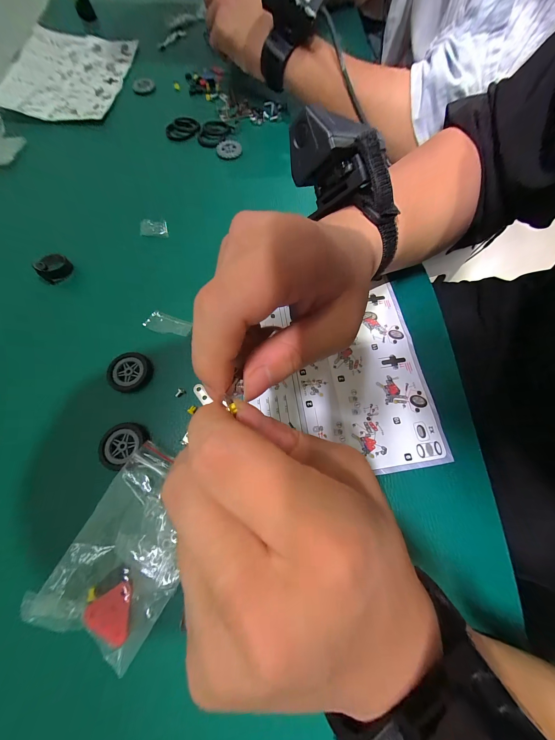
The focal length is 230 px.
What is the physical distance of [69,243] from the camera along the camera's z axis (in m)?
0.41

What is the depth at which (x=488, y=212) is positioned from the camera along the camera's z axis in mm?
229

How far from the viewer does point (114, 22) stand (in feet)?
1.47

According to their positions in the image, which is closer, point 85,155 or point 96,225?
point 85,155

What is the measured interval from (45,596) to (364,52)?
1271 mm

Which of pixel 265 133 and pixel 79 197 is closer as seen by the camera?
pixel 265 133

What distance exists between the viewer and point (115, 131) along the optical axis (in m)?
0.34

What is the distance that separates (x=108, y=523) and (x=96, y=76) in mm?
622

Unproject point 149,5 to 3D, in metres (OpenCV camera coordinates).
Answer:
(-0.244, -0.694, 0.446)

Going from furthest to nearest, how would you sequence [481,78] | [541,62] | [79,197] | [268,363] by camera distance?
[79,197], [481,78], [541,62], [268,363]

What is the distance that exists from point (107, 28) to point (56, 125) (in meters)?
0.34

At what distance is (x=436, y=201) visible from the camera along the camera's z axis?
19.9 centimetres

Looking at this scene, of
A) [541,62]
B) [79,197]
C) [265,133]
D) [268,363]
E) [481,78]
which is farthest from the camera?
[79,197]

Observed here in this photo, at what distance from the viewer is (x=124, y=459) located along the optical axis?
0.19 meters

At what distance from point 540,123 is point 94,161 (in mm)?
519

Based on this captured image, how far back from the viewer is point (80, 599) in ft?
0.54

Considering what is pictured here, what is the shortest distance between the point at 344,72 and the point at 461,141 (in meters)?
0.17

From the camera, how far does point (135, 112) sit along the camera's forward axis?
1.140 ft

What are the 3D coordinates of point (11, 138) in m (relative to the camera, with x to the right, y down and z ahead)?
(-0.358, -0.311, 0.315)

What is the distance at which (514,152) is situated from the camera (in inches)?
7.70

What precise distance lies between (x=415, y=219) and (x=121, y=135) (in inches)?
16.86

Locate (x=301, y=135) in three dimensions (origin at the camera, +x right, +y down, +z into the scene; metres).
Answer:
(0.014, -0.139, 0.139)

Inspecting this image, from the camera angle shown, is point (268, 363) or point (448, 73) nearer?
point (268, 363)
